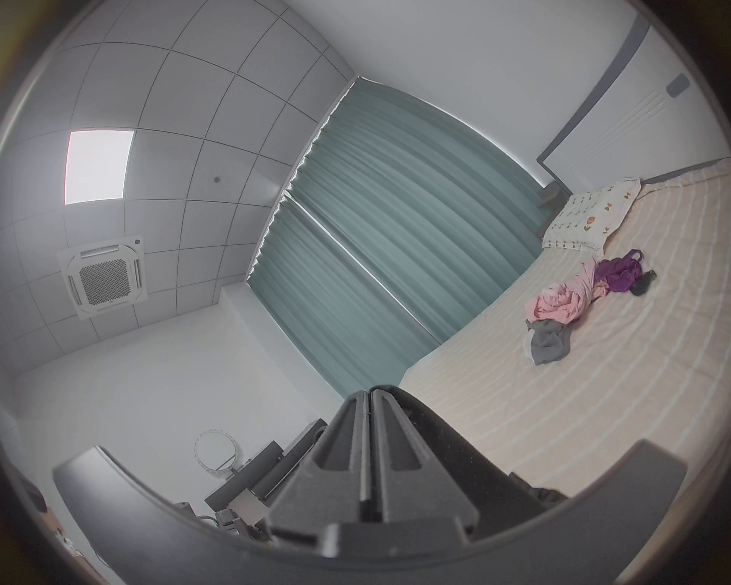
At what distance from the camera does pixel (343,329) appear in m? Digits only.
2.34
At what distance from the camera does pixel (266,412) appear in m? Digits only.
2.12
At what distance from the camera does pixel (505,224) appear in m? Digits only.
1.40
At what distance from the camera does pixel (222,352) appear in m? Digits only.
2.33
